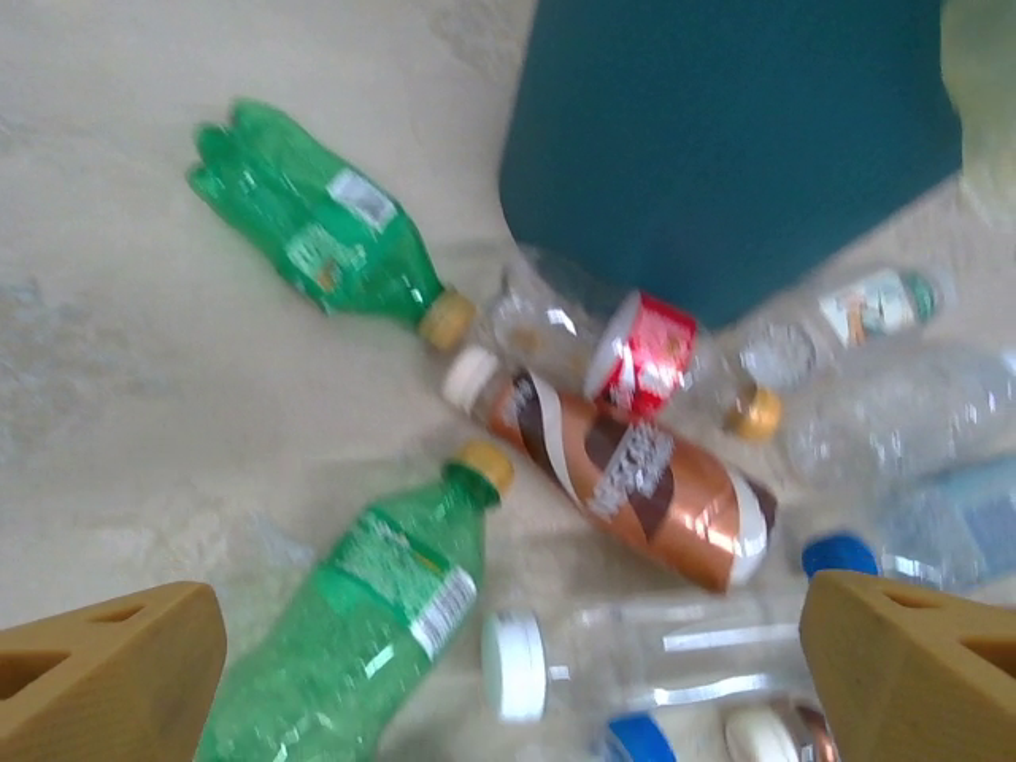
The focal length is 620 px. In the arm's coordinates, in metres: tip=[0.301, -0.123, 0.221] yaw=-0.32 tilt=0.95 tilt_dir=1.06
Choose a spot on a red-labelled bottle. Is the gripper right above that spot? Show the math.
Red-labelled bottle: at (643, 351)
Going straight down, the gripper lands at: (403, 652)
Offset right in the picture ≈ 0.102 m
Offset up in the picture ≈ 0.132 m
Picture right, in the arm's axes = (cos(yaw), sin(yaw)) = (cos(-0.32), sin(-0.32)) = (0.949, -0.315)
Picture up, in the arm's axes = (-sin(yaw), cos(yaw)) = (0.315, 0.949)
Move = offset right * picture right + offset up * picture up = 0.102 * (0.949, -0.315) + 0.132 * (0.315, 0.949) = (0.138, 0.093) m
Goal = tip + move = (0.301, -0.123) + (0.138, 0.093) = (0.439, -0.030) m
Distance to move = sqrt(0.138^2 + 0.093^2) = 0.166 m
Lined up (within 0.02 m)? 0.166 >= 0.02, so no
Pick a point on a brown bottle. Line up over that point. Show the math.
Brown bottle: at (643, 484)
Going straight down, the gripper lands at: (403, 652)
Offset right in the picture ≈ 0.099 m
Offset up in the picture ≈ 0.070 m
Picture right, in the arm's axes = (cos(yaw), sin(yaw)) = (cos(-0.32), sin(-0.32)) = (0.949, -0.315)
Picture up, in the arm's axes = (-sin(yaw), cos(yaw)) = (0.315, 0.949)
Move = offset right * picture right + offset up * picture up = 0.099 * (0.949, -0.315) + 0.070 * (0.315, 0.949) = (0.116, 0.035) m
Goal = tip + move = (0.301, -0.123) + (0.116, 0.035) = (0.417, -0.088) m
Distance to move = sqrt(0.116^2 + 0.035^2) = 0.121 m
Lined up before moving (within 0.02 m)? 0.121 >= 0.02, so no
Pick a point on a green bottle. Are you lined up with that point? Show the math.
Green bottle: at (357, 627)
Going straight down, the gripper lands at: (403, 652)
Offset right in the picture ≈ -0.017 m
Offset up in the picture ≈ 0.008 m
Picture right, in the arm's axes = (cos(yaw), sin(yaw)) = (cos(-0.32), sin(-0.32)) = (0.949, -0.315)
Picture up, in the arm's axes = (-sin(yaw), cos(yaw)) = (0.315, 0.949)
Move = offset right * picture right + offset up * picture up = -0.017 * (0.949, -0.315) + 0.008 * (0.315, 0.949) = (-0.014, 0.013) m
Goal = tip + move = (0.301, -0.123) + (-0.014, 0.013) = (0.287, -0.110) m
Distance to move = sqrt((-0.014)^2 + 0.013^2) = 0.019 m
Lined up (within 0.02 m)? 0.019 < 0.02, so yes
